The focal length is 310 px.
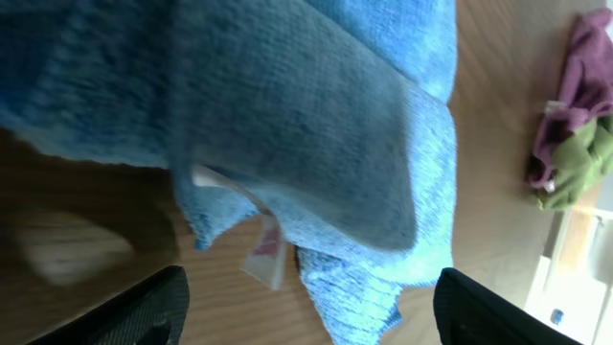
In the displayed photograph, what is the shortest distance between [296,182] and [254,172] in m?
0.011

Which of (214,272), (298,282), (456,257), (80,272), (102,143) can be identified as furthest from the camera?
(456,257)

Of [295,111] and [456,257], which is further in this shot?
[456,257]

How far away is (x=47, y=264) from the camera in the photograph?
3.20 inches

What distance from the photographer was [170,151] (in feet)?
0.224

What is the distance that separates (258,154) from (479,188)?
0.334 metres

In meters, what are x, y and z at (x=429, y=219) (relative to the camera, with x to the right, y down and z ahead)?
(0.048, 0.019, 0.123)

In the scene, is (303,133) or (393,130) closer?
(303,133)

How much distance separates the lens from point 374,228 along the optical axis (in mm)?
100

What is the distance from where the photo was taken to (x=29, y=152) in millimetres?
74

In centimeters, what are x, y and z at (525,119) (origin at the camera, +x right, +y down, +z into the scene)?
(29.3, -7.3, 41.8)

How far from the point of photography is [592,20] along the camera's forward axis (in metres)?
0.488

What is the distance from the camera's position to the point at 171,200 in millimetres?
101

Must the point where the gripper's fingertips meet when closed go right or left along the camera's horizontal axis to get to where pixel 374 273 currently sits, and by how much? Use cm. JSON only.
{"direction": "right", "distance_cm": 2.9}

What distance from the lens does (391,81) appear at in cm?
9.3

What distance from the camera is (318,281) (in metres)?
0.147

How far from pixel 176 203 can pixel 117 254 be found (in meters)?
0.022

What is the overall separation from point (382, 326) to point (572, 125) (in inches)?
18.04

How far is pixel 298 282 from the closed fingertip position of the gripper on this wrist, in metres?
0.065

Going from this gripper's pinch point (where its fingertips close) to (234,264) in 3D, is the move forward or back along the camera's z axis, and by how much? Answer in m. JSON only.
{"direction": "forward", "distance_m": 0.030}

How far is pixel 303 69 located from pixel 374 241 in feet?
0.209

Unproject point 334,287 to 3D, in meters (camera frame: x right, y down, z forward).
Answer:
(0.012, 0.056, 0.150)

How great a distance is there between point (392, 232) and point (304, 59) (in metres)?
0.064

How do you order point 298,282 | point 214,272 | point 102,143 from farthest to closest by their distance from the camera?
point 298,282
point 214,272
point 102,143

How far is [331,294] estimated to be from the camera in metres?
0.151

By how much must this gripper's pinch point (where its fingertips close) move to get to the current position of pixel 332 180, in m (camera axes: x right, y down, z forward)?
(0.007, -0.032, -0.014)

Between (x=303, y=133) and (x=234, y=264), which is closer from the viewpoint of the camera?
(x=303, y=133)
